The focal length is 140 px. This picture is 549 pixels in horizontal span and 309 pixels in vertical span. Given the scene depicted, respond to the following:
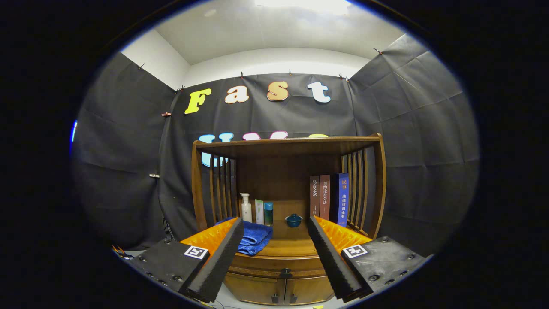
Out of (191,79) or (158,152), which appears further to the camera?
(191,79)

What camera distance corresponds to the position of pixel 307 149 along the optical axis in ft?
1.505

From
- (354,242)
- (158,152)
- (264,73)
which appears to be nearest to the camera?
(354,242)

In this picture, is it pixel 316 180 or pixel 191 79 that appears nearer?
pixel 316 180

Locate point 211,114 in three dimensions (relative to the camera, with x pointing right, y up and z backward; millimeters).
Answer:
(-593, 470, -1092)

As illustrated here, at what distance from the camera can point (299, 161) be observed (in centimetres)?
67.7

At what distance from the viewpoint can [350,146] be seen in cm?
40.3

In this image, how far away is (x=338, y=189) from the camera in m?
0.477

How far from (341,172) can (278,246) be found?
1.598ft

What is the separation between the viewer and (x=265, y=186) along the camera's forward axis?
0.681 meters

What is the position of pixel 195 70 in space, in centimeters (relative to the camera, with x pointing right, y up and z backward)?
(-113.4, 142.4, -128.5)

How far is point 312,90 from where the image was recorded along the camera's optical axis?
1093 millimetres

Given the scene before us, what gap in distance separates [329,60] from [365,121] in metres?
1.080

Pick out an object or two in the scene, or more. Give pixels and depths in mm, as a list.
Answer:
- small white-green box [259, 211]: 566 mm
- wooden cabinet [283, 258]: 308 mm
- dark green lidded cup [294, 220]: 530 mm
- folded blue towel [256, 239]: 352 mm

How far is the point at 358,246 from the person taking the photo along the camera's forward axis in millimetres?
62

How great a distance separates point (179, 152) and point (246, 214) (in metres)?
0.934

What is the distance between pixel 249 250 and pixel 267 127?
946mm

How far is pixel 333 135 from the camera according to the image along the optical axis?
1024mm
